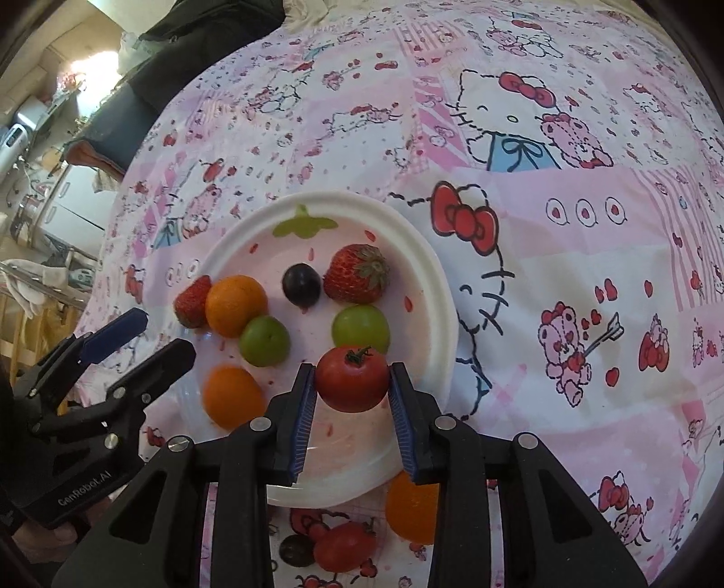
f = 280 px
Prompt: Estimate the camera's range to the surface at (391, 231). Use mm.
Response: roughly 154 millimetres

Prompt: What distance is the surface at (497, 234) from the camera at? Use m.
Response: roughly 0.130 metres

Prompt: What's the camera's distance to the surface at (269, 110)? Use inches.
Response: roughly 10.8 inches

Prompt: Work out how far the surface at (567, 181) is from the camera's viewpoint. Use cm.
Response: roughly 11.9 centimetres

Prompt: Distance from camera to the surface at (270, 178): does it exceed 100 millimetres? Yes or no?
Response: yes

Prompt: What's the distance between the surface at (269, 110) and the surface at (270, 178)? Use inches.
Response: roughly 5.6 inches

